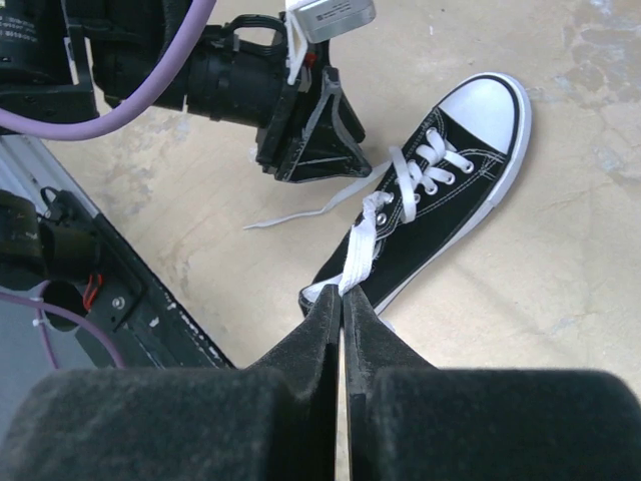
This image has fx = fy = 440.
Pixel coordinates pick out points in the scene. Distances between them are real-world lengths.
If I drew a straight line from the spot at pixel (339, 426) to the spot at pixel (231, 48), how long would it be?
It's about 263 millimetres.
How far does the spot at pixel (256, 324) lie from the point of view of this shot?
Somewhere near 443 millimetres.
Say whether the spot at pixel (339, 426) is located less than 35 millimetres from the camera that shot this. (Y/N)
N
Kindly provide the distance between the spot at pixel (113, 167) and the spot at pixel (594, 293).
About 542 millimetres apart.
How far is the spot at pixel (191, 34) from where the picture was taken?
It's 224 millimetres away.
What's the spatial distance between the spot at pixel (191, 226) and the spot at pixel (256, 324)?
Roughly 137 millimetres.
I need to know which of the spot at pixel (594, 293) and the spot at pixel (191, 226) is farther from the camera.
The spot at pixel (191, 226) is deeper.
